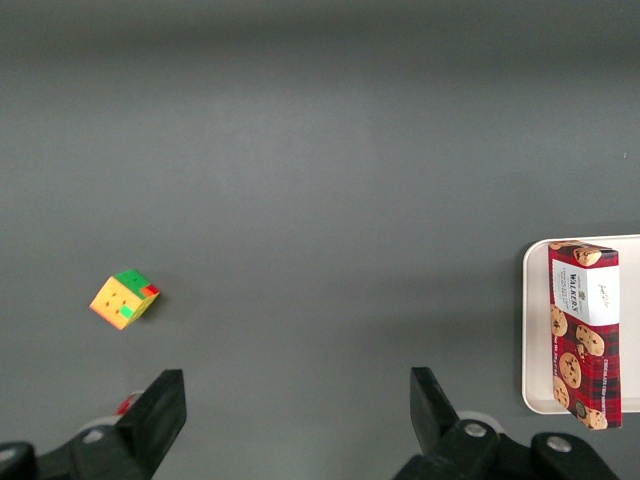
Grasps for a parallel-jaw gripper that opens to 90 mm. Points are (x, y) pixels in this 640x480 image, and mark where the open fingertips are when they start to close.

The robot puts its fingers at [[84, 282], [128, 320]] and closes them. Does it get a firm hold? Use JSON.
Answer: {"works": false, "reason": "finger_hits_object"}

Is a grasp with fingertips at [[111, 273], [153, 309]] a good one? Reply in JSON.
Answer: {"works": true}

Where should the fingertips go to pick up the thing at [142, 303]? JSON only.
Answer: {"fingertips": [[116, 270], [139, 325]]}

